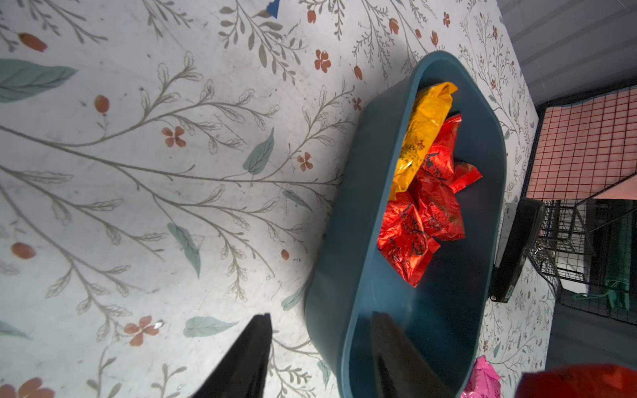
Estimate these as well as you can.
[request] Are the robot's fingers to the right of the orange-yellow foil tea bag at pixel x=432, y=104?
[reply] no
[request] If the goal is to move the gripper away from the red sachet at pixel x=408, y=247, is the correct sideways direction left or right?
[reply] left
[request] From the red sachet at pixel x=408, y=247, which vertical direction in the image leads to the orange-yellow foil tea bag at pixel x=432, y=104? Say up or down.
[reply] up
[request] Would going 8 inches forward leave the gripper's fingertips short of the red sachet at pixel x=408, y=247?
[reply] no
